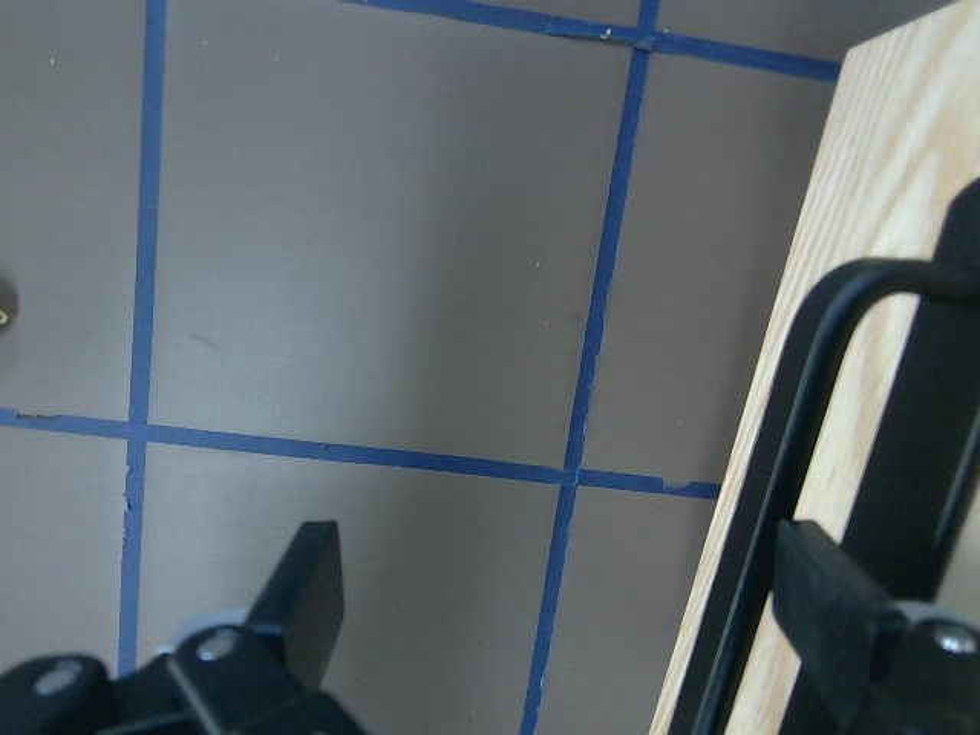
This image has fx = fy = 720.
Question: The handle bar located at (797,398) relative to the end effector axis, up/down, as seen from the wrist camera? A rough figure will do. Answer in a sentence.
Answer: The end-effector-frame vertical offset from the gripper line to the handle bar located at (797,398) comes out to 4 centimetres up.

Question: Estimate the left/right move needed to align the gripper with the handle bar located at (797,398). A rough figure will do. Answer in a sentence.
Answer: The lateral move that lines the hand up with the handle bar located at (797,398) is 5 centimetres right.

